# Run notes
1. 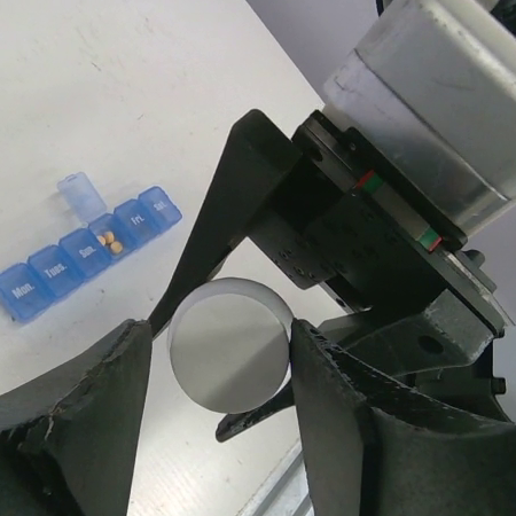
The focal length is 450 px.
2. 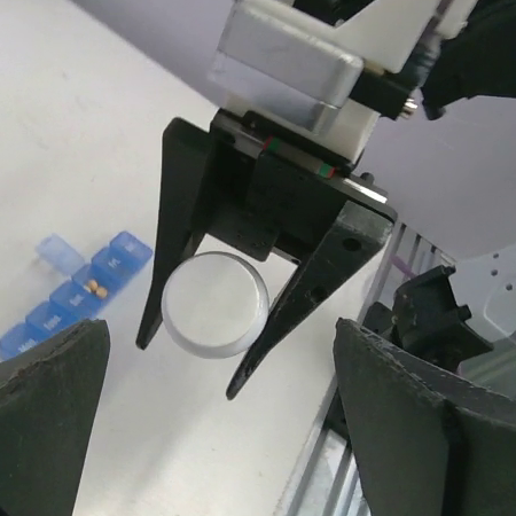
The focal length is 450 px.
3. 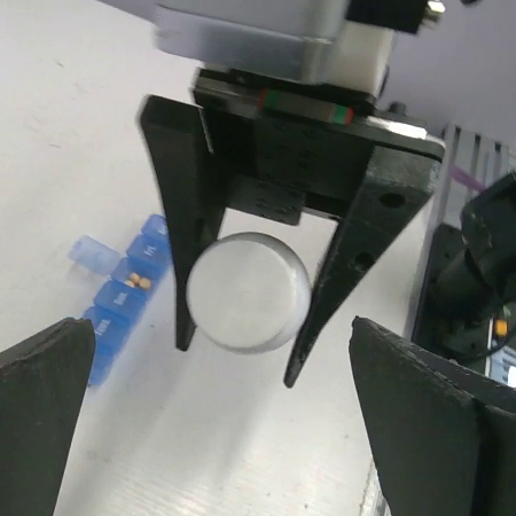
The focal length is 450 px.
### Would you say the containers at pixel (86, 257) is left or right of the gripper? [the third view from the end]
left

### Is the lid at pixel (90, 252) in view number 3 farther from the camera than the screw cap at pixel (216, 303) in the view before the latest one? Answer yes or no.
Yes

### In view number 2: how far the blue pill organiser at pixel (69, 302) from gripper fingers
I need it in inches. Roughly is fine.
11

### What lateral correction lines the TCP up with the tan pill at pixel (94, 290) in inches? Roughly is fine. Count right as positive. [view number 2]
-5

